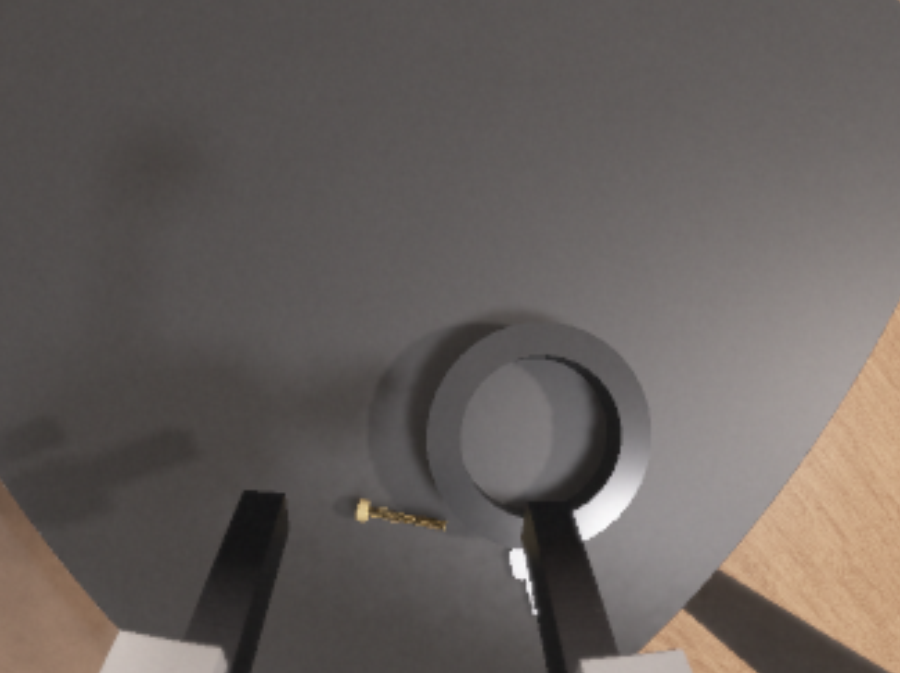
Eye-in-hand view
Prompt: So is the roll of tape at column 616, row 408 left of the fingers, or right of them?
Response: right

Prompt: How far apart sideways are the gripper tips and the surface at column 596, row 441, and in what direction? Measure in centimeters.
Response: right by 9.4 cm

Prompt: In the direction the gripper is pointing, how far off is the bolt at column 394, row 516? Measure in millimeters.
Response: approx. 93 mm

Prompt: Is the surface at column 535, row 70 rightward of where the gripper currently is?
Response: yes

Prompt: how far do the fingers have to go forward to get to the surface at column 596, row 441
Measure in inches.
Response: approx. 4.5 in

